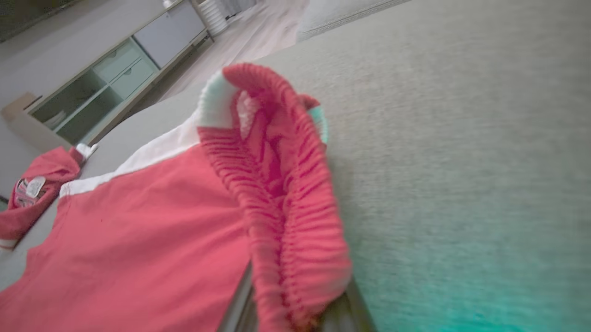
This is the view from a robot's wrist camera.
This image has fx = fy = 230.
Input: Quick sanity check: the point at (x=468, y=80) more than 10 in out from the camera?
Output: No
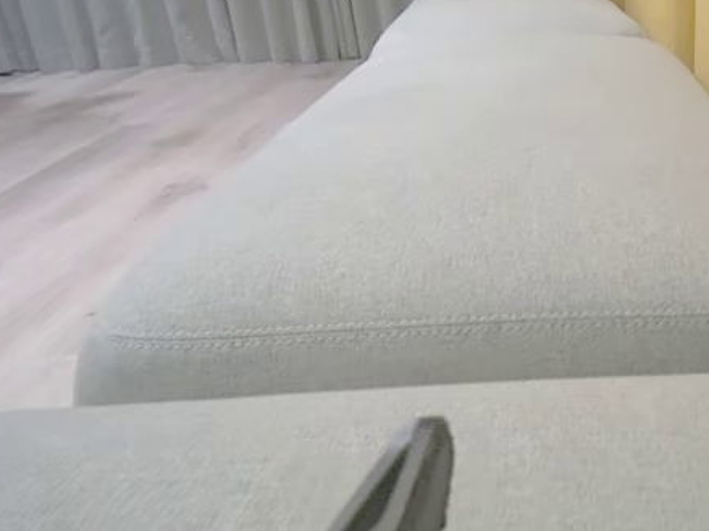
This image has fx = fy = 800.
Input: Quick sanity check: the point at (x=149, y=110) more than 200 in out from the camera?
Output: No
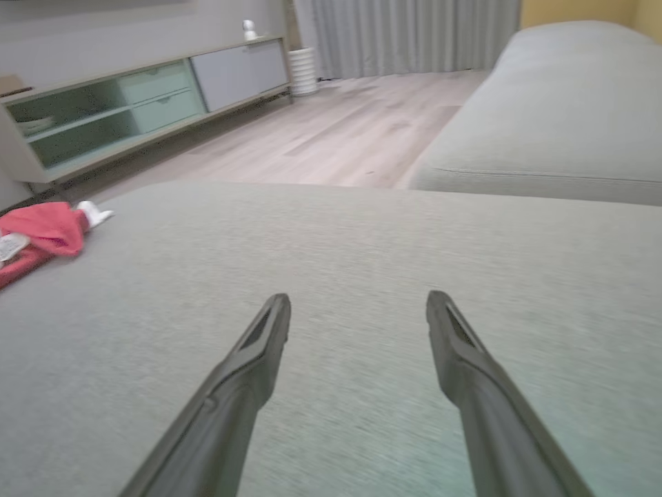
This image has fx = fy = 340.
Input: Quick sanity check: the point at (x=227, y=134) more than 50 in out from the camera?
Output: Yes
